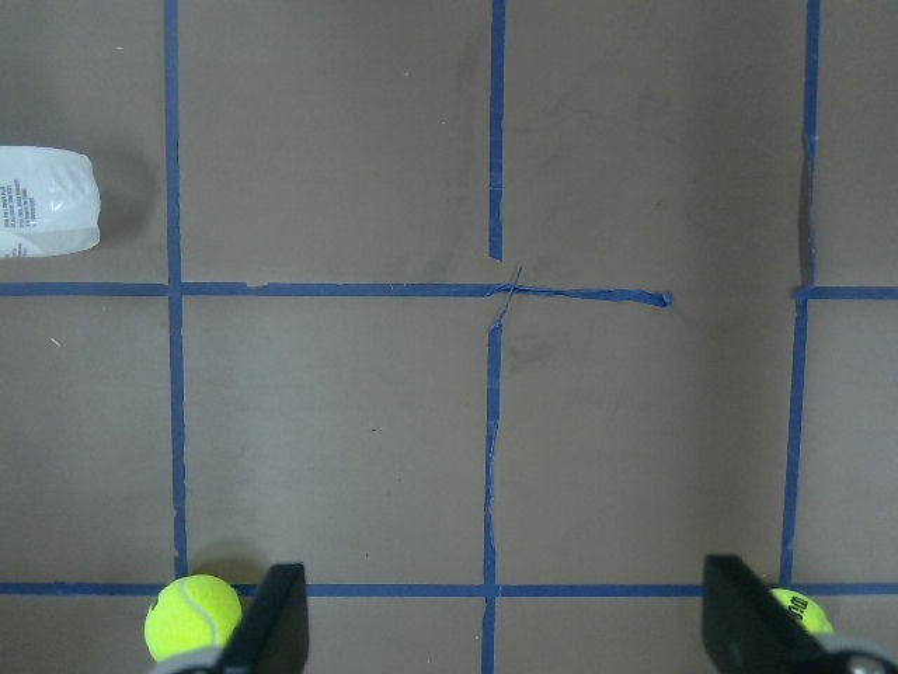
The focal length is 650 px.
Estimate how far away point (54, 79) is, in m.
0.482
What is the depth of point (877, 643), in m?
0.523
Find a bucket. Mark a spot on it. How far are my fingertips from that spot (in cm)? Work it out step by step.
Where the fingertips would meet: at (500, 574), depth ≈ 16.0 cm
Bucket: at (49, 205), depth ≈ 42.1 cm
Ahead = object depth - fingertip depth = 42.1 - 16.0 = 26.1 cm
Right of the fingertips ≈ -27.2 cm
Down from the fingertips ≈ -14.5 cm
Straight-line distance = √(ahead² + right² + down²) = √(26.1² + (-27.2)² + (-14.5)²) = 40.4 cm
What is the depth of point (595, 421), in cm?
50.6
